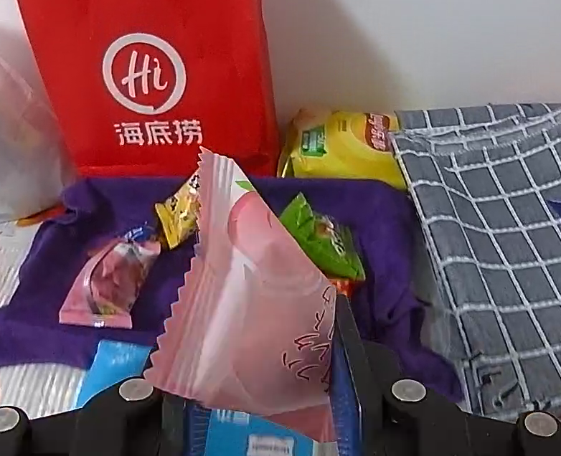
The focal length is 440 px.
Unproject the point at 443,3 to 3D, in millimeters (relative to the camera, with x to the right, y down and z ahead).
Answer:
(189, -253, 432)

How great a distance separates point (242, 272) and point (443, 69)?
48.6 centimetres

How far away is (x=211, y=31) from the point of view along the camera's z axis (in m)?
0.345

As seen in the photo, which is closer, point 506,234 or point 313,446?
point 313,446

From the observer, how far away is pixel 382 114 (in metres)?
0.499

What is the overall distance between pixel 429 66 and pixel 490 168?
15.2cm

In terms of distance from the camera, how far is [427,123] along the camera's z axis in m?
0.454

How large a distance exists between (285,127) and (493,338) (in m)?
0.359

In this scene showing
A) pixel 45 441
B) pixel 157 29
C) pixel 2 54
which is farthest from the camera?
pixel 2 54

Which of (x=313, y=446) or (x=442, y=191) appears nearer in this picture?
(x=313, y=446)

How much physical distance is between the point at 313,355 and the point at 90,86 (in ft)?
1.267

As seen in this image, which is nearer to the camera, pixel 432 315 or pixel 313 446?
pixel 313 446

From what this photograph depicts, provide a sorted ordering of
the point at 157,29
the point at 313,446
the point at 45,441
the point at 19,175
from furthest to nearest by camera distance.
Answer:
the point at 19,175
the point at 157,29
the point at 313,446
the point at 45,441

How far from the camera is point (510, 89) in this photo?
497 millimetres

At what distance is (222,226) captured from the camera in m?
0.100

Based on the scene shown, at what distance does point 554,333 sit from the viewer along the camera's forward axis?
0.958ft

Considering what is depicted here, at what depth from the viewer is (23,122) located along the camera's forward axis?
42.5 centimetres

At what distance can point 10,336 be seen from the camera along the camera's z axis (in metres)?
0.319

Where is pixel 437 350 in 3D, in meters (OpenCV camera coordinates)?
(0.126, 0.100, 0.330)

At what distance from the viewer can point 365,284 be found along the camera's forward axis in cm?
36.7

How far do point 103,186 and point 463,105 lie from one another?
449mm

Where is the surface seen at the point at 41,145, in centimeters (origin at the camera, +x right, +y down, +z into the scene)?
(-27.3, -9.0, 44.7)

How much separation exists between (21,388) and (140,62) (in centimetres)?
31.2
